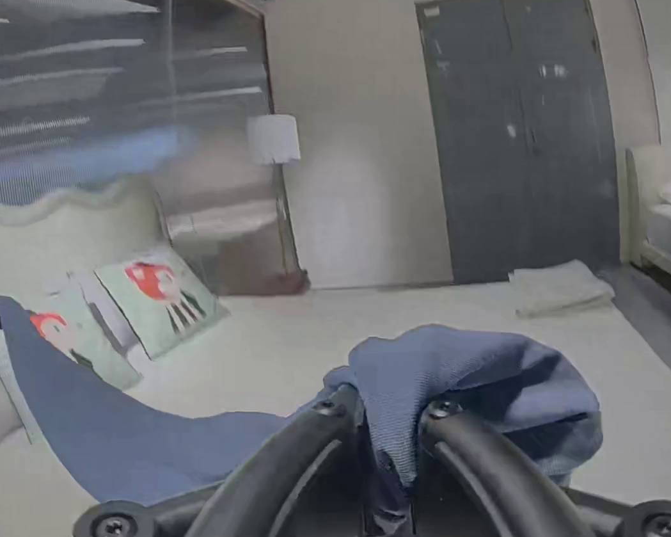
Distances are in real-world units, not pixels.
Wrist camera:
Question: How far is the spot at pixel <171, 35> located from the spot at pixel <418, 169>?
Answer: Close to 208cm.

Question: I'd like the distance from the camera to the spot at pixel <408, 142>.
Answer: 273cm or so.

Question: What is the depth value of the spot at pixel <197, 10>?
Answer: The depth is 208cm.

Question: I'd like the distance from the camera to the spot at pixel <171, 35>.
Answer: Somewhere near 189cm.

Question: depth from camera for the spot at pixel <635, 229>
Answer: About 215cm.

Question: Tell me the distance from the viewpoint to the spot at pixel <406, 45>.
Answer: Close to 250cm.

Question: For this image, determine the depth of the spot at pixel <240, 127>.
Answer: The camera is 263cm from the spot at pixel <240, 127>.

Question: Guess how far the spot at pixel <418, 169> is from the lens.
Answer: Roughly 276cm.

